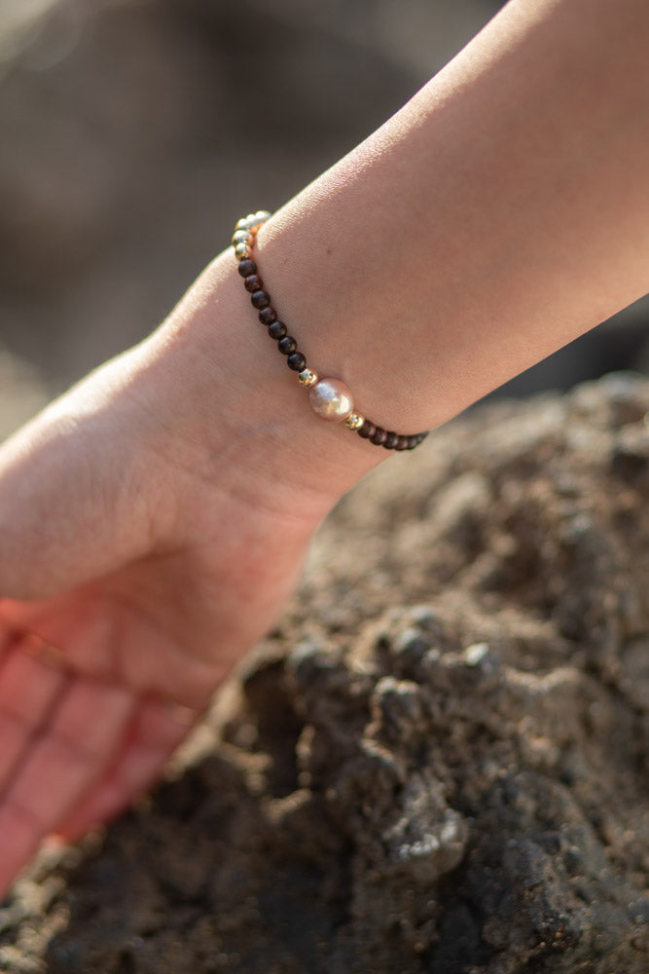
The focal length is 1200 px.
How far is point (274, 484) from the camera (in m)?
0.261
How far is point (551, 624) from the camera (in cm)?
27.6
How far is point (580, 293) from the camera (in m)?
0.229
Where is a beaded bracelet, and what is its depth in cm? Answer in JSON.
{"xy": [307, 377], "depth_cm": 24.3}
